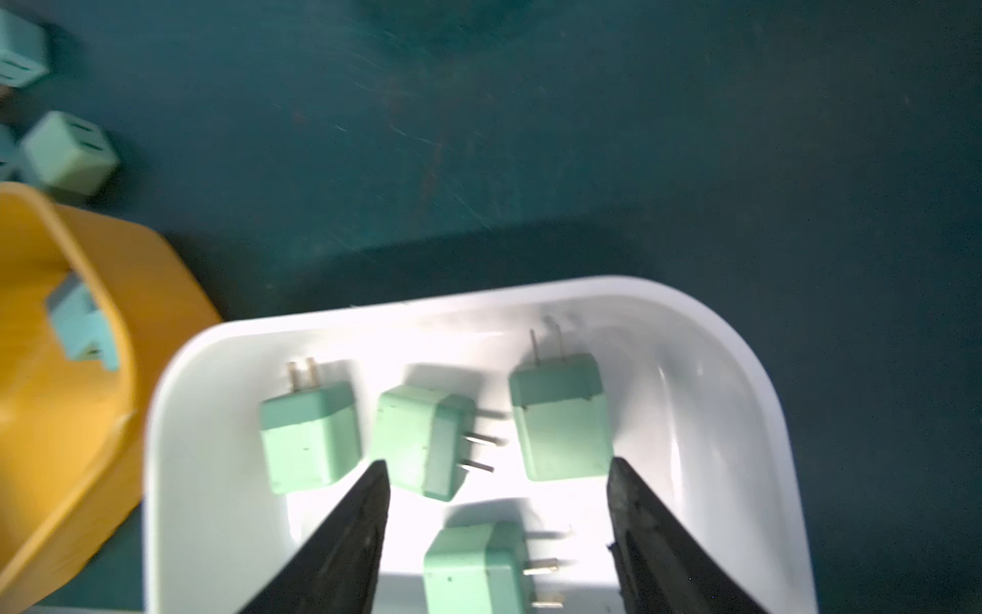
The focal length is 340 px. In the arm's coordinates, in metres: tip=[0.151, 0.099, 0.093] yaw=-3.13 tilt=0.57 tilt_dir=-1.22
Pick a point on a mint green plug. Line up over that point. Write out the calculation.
Mint green plug: pixel (557, 389)
Where the gripper would land: (520, 424)
Offset right in the image ~ 0.016 m
Offset up in the image ~ 0.015 m
Image right, in the arm's axes = (cos(yaw), sin(yaw)) = (cos(-3.13), sin(-3.13)) = (-1.000, -0.012)
Image up, in the arm's axes = (-sin(yaw), cos(yaw)) = (0.012, -1.000)
Move = offset right * image right + offset up * image up = 0.016 * (-1.000, -0.012) + 0.015 * (0.012, -1.000) = (-0.016, -0.015) m
Target = tip + move = (0.151, 0.099) + (-0.016, -0.015) = (0.135, 0.084) m
Length of the move = sqrt((-0.016)**2 + (-0.015)**2) = 0.022 m
Already lined up (within 0.02 m)? 0.022 >= 0.02, so no
